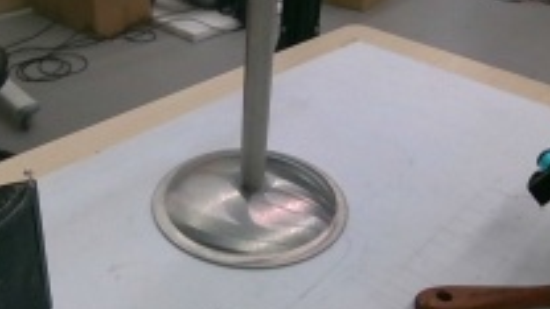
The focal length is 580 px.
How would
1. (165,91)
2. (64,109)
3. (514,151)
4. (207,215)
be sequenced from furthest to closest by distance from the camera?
1. (165,91)
2. (64,109)
3. (514,151)
4. (207,215)

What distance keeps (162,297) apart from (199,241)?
53 mm

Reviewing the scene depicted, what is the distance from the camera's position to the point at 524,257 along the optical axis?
41.2cm

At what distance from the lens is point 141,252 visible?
39.1 cm

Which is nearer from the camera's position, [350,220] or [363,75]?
[350,220]

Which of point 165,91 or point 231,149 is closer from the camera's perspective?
point 231,149

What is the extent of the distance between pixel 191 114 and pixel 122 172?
11.3 cm

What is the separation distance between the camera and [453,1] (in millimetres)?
3147

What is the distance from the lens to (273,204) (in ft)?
1.437

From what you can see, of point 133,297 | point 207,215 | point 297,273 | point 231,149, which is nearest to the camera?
point 133,297

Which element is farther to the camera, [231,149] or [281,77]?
[281,77]

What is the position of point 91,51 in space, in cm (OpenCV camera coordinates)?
(-74.7, -41.6, 231.4)

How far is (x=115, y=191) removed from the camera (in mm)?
447

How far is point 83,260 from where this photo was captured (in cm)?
38.0

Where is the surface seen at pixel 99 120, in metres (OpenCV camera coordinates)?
(-0.574, -0.111, 1.854)

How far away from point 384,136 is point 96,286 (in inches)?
11.99

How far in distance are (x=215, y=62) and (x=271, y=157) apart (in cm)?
186.5

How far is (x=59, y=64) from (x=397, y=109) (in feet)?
6.211

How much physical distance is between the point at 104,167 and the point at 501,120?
1.284ft

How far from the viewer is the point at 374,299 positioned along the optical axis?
367 mm

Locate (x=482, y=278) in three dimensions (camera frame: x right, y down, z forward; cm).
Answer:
(14.0, 8.5, 39.2)

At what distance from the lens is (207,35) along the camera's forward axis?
2.488 metres

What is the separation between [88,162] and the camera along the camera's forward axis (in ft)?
1.577
